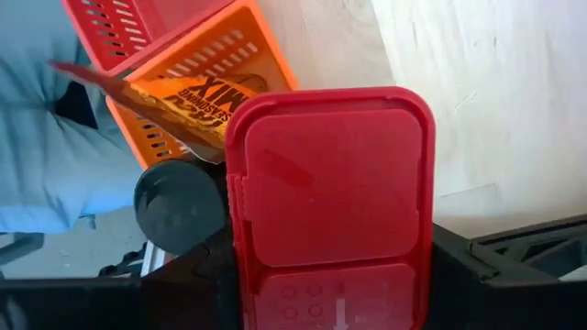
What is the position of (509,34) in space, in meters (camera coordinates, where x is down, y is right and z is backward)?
(-0.085, 0.138, -0.189)

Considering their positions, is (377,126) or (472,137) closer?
(377,126)

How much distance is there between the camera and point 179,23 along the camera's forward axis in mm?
228

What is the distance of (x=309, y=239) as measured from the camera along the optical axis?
0.066 m

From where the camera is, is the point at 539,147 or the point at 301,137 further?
the point at 539,147

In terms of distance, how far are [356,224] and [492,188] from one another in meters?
0.188

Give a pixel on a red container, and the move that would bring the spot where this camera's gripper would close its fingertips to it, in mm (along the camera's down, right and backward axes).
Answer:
(335, 198), offset (-11, -2, 44)

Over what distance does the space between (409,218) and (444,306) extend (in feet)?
0.076

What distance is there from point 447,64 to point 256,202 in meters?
0.191

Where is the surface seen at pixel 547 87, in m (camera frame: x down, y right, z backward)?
(-0.051, 0.163, -0.190)

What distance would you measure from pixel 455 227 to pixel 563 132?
92mm

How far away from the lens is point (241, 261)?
0.070 m

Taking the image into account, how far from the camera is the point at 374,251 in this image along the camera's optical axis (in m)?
0.069

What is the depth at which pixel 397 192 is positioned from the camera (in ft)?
0.220

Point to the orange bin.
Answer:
(260, 46)

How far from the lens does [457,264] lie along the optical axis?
65 mm

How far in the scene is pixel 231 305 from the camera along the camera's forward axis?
0.224ft

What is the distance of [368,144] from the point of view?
0.210 ft
